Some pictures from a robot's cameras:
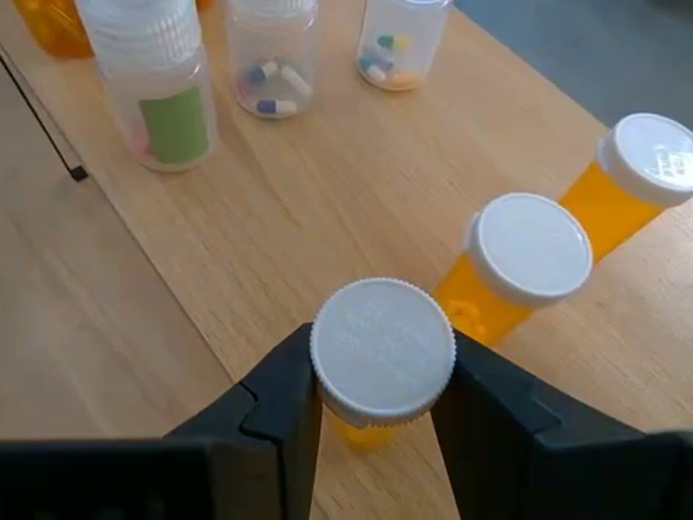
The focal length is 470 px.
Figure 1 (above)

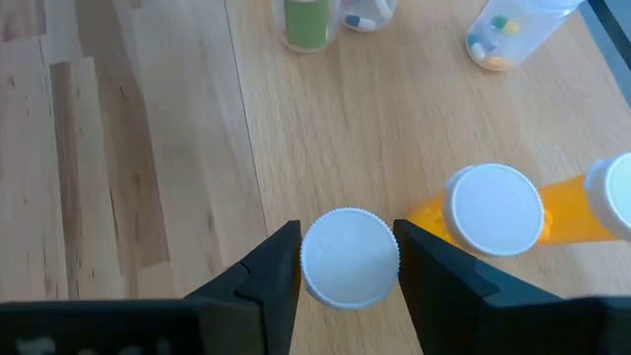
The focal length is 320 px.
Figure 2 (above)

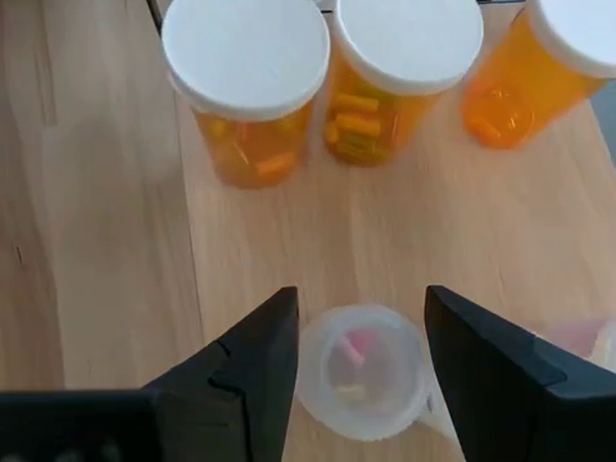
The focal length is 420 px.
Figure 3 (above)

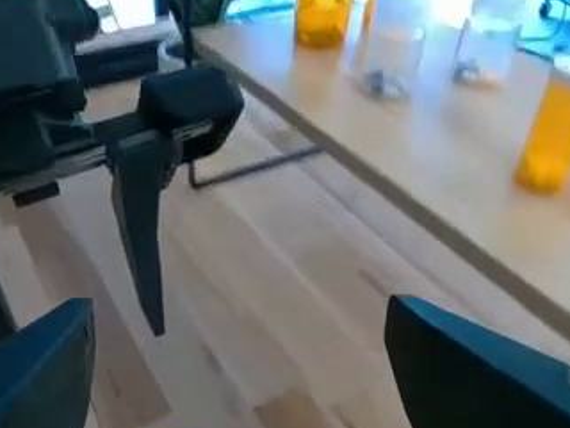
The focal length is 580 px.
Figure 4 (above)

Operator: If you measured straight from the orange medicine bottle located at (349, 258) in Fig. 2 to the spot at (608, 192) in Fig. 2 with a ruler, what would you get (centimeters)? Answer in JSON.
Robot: {"value_cm": 7.5}
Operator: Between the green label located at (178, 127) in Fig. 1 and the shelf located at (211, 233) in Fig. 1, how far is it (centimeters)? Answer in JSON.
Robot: {"value_cm": 3.7}
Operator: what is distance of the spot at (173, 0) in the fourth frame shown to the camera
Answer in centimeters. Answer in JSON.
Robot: {"value_cm": 54.1}
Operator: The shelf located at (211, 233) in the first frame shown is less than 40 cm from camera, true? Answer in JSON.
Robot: {"value": true}
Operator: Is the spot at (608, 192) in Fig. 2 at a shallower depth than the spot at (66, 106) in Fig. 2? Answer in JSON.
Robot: {"value": true}
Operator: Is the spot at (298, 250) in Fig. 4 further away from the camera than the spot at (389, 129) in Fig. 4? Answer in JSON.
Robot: {"value": true}
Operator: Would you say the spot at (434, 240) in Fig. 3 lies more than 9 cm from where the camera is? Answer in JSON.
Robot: {"value": true}
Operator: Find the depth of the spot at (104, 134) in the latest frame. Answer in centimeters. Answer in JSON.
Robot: {"value_cm": 24.4}
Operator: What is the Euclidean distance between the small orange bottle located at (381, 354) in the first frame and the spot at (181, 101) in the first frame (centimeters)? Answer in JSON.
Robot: {"value_cm": 11.0}
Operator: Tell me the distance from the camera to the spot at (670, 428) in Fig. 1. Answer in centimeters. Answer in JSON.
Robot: {"value_cm": 15.5}
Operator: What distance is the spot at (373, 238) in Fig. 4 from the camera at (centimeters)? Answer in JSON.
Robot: {"value_cm": 49.6}
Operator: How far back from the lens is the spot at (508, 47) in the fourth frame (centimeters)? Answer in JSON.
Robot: {"value_cm": 38.2}
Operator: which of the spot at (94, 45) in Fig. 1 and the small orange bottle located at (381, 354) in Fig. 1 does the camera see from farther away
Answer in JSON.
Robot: {"value": "spot at (94, 45) in Fig. 1"}
